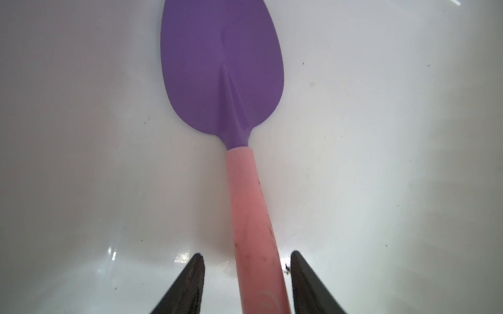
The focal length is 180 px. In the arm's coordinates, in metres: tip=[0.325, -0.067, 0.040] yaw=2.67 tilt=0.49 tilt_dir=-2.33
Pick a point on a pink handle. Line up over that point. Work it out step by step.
Pink handle: at (262, 289)
Where the gripper would land: (247, 260)
Offset right in the picture ≈ 0.002 m
Offset up in the picture ≈ 0.002 m
Picture right, in the arm's axes = (cos(yaw), sin(yaw)) = (cos(2.67), sin(2.67)) = (-0.891, 0.454)
Picture up, in the arm's axes = (-sin(yaw), cos(yaw)) = (-0.454, -0.891)
Move = offset right · picture right + offset up · picture up = 0.002 · (-0.891, 0.454) + 0.002 · (-0.454, -0.891) = (-0.003, -0.001) m
Goal = tip + move = (0.325, -0.067) + (-0.003, -0.001) = (0.322, -0.068) m
Length of the move = √((-0.003)² + (-0.001)²) = 0.003 m
Lined up before moving (within 0.02 m)? 0.003 < 0.02, so yes
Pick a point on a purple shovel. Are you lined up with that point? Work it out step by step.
Purple shovel: at (222, 61)
Where the gripper would land: (247, 260)
Offset right in the picture ≈ -0.012 m
Offset up in the picture ≈ 0.106 m
Picture right, in the arm's axes = (cos(yaw), sin(yaw)) = (cos(2.67), sin(2.67)) = (-0.891, 0.454)
Picture up, in the arm's axes = (-sin(yaw), cos(yaw)) = (-0.454, -0.891)
Move = offset right · picture right + offset up · picture up = -0.012 · (-0.891, 0.454) + 0.106 · (-0.454, -0.891) = (-0.037, -0.100) m
Goal = tip + move = (0.325, -0.067) + (-0.037, -0.100) = (0.288, -0.167) m
Length of the move = √((-0.037)² + (-0.100)²) = 0.107 m
Lined up (within 0.02 m)? 0.107 ≥ 0.02, so no
